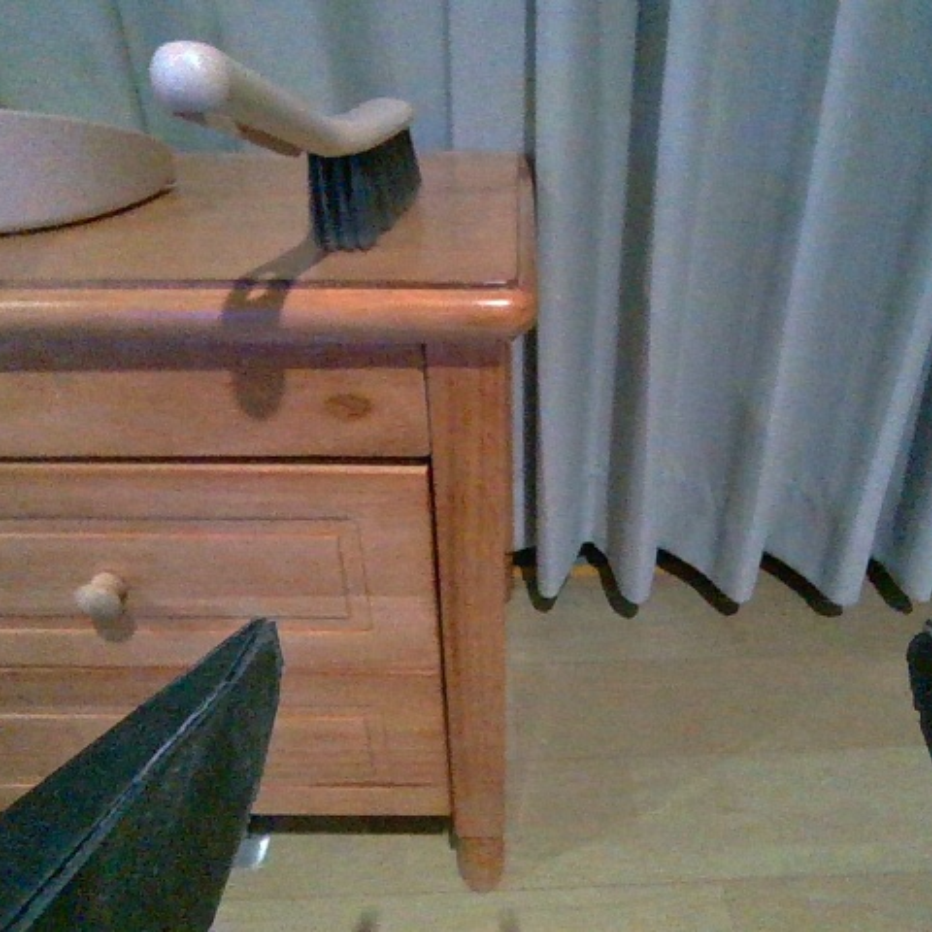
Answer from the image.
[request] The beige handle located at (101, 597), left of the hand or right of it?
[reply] left
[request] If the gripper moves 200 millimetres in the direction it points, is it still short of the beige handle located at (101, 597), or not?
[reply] Yes
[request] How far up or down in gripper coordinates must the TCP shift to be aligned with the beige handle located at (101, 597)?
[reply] 212 millimetres down
